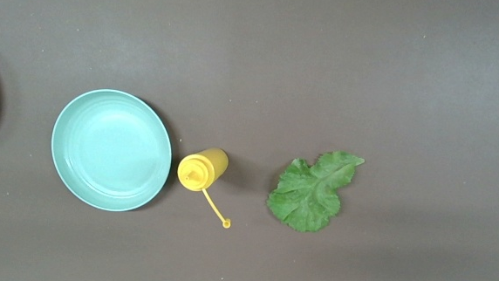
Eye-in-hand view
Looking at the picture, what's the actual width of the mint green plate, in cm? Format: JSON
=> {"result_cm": 20.0}
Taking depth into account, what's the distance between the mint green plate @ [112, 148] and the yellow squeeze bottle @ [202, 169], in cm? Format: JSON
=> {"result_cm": 23.4}
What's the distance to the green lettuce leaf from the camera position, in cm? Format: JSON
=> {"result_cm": 55.8}
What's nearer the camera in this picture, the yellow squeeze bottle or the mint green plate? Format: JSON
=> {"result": "yellow squeeze bottle"}
